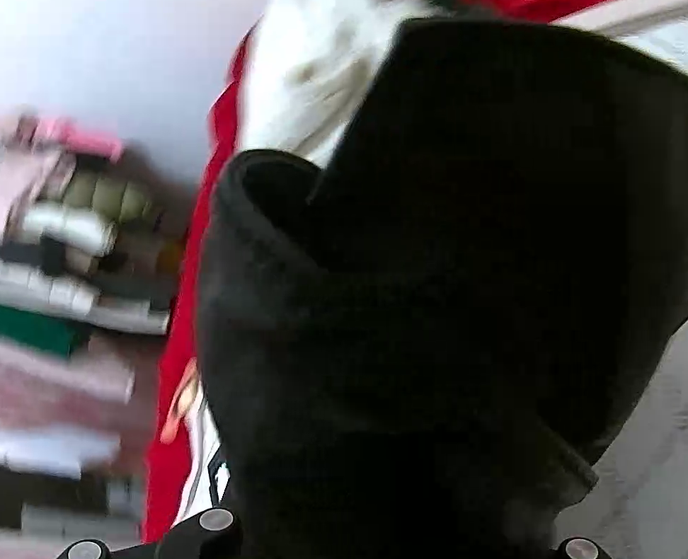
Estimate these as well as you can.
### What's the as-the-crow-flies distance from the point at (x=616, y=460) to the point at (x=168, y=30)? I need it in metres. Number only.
1.37

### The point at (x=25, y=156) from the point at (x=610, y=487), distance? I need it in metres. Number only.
2.06

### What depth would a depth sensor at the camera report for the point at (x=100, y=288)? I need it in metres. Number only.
1.49

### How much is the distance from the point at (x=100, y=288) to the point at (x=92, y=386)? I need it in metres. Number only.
0.43

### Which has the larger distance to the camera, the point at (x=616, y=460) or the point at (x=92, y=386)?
point at (x=92, y=386)

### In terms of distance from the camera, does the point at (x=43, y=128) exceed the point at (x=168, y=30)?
yep

